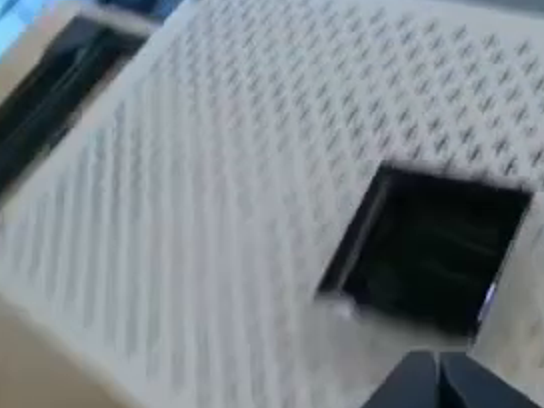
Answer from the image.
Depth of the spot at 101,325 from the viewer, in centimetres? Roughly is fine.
29 centimetres.
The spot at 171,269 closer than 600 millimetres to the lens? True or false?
True.
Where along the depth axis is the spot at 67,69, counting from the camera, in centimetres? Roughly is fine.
70 centimetres.
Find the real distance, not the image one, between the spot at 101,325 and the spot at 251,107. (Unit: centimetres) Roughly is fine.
12 centimetres.
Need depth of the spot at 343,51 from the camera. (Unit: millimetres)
322 millimetres.
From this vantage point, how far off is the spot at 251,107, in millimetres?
330 millimetres.
